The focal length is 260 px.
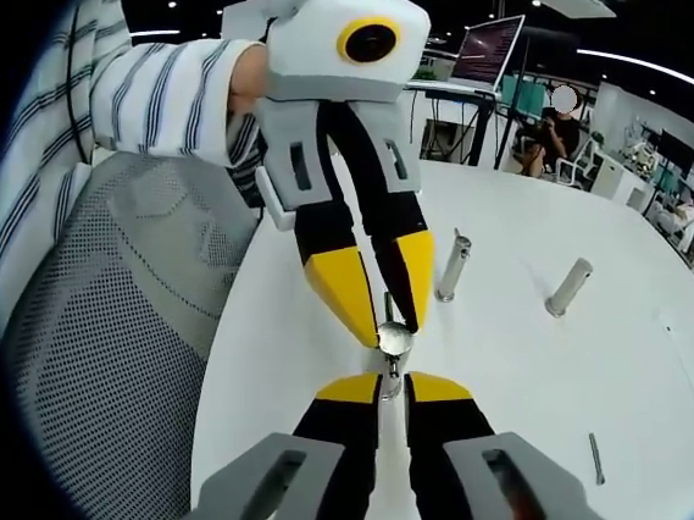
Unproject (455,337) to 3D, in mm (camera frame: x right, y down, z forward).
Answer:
(85, 62, 186)

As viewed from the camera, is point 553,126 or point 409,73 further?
point 553,126

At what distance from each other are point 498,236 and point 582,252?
0.164m

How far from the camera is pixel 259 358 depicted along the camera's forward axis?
0.575ft

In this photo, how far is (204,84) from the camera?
0.130 metres

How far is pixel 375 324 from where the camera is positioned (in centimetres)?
10.8

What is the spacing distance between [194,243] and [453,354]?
0.273 meters

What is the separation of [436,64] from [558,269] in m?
5.443

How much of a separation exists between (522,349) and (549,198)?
16.70 inches

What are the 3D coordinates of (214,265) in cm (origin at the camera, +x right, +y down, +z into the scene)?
(-15.0, 0.6, 26.3)

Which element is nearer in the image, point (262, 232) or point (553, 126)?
point (262, 232)

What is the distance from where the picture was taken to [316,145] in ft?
0.372

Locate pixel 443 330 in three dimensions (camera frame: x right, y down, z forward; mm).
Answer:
(77, 57, 193)

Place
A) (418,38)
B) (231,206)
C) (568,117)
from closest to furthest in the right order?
(418,38)
(231,206)
(568,117)

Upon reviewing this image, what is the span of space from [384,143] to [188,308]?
0.244 m

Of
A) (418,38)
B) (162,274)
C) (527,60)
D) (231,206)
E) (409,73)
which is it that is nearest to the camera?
(418,38)

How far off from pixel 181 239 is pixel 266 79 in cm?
20.2

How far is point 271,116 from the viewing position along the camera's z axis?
0.354 ft

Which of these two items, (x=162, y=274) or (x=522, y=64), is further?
(x=522, y=64)

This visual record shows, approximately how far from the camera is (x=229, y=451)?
4.69 inches

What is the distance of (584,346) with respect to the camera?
160mm

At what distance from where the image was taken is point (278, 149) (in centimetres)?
10.7

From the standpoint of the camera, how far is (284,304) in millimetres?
214
